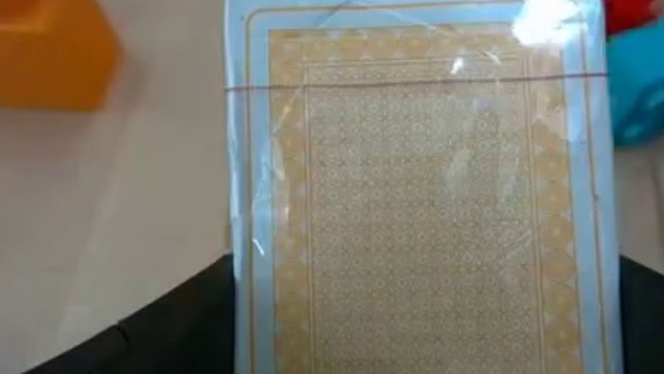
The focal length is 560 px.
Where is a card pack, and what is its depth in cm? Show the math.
Position in the image: (422, 208)
Edges: (233, 236), (613, 226)
Span in the image = √((613 - 233)² + (236 - 226)²) = 380 px
Actual span ≈ 6.2 cm
Distance from the camera = focal length × actual span / span in the image = 560 × 6.2 / 380 = 9.1 cm
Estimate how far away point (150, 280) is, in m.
0.15
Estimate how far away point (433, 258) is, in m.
0.09
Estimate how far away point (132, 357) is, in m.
0.07
